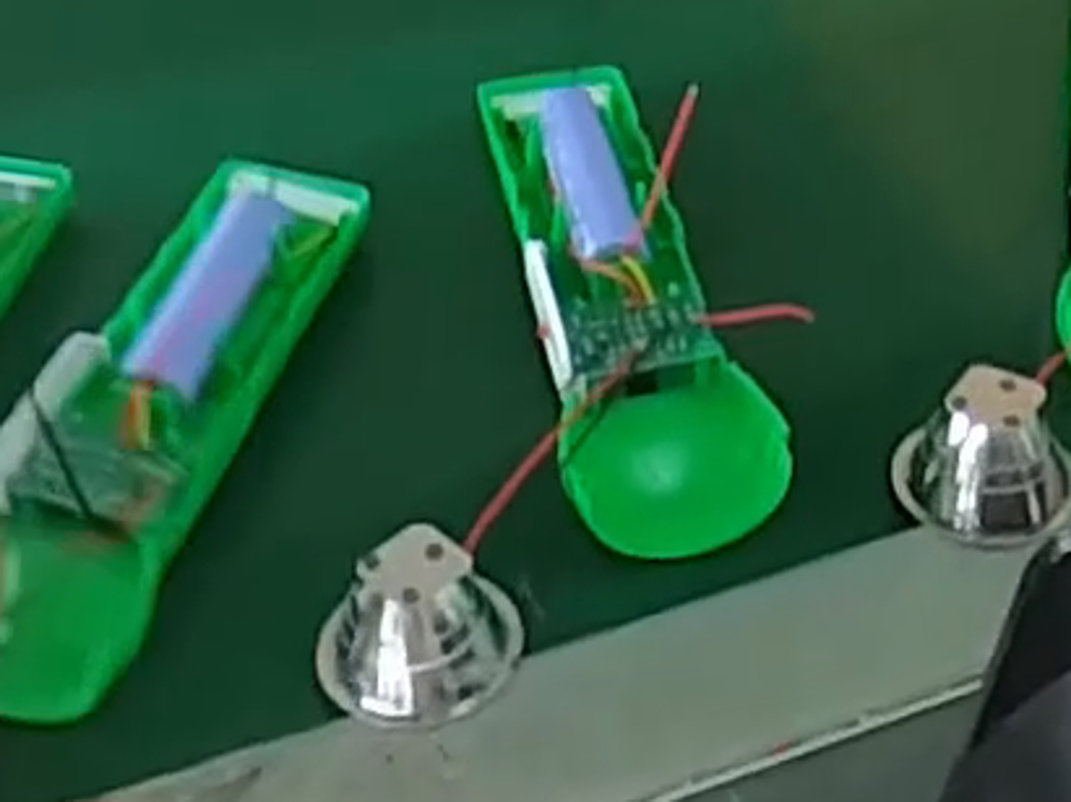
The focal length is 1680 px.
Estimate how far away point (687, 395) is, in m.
0.396
